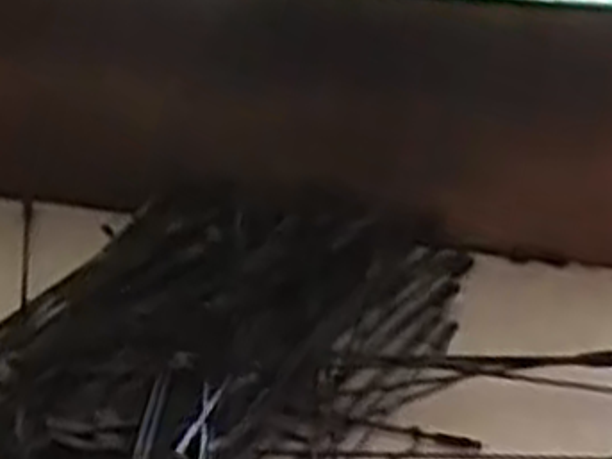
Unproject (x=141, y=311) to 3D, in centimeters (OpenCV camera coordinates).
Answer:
(-5.9, 2.9, 48.5)

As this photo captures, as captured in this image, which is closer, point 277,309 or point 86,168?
point 277,309

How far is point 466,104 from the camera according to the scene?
0.57 metres

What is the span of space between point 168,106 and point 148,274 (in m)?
0.09

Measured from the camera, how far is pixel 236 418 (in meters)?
0.49

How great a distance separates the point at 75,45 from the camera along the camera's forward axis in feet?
1.83

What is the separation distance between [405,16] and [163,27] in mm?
97

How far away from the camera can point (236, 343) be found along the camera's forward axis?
500 mm

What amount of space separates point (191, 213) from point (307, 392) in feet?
0.40

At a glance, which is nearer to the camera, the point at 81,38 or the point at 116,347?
the point at 116,347

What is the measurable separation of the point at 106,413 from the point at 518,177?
0.22m

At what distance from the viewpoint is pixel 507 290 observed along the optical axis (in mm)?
567

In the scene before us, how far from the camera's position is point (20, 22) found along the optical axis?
556 mm

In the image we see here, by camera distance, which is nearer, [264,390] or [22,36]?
[264,390]

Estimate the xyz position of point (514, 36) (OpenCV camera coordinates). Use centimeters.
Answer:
(8.2, -7.6, 54.7)

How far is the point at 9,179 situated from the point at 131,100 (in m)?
0.07

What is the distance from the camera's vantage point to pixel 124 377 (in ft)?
1.55

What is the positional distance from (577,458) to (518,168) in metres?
0.15

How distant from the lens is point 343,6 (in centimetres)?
54.5

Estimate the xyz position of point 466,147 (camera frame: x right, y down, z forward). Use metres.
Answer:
(0.067, -0.034, 0.584)

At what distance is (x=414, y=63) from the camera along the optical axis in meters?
0.56
